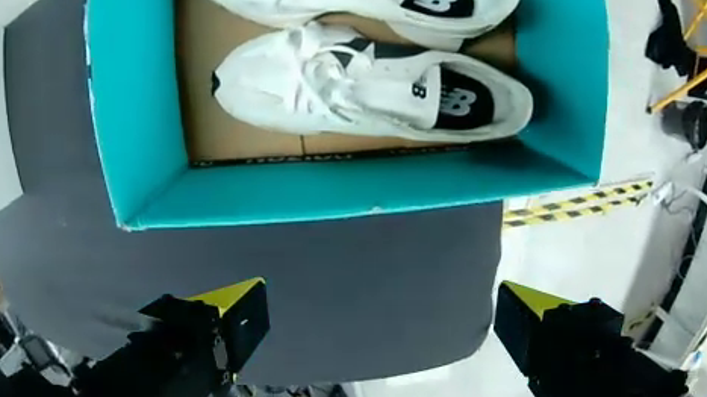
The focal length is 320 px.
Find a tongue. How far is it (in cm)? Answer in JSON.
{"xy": [409, 102], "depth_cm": 24.2}
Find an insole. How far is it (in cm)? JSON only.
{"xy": [467, 106], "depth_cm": 30.9}
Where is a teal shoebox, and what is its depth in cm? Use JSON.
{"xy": [150, 194], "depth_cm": 23.0}
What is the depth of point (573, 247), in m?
1.478
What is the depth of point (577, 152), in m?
0.259
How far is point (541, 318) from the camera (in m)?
0.072
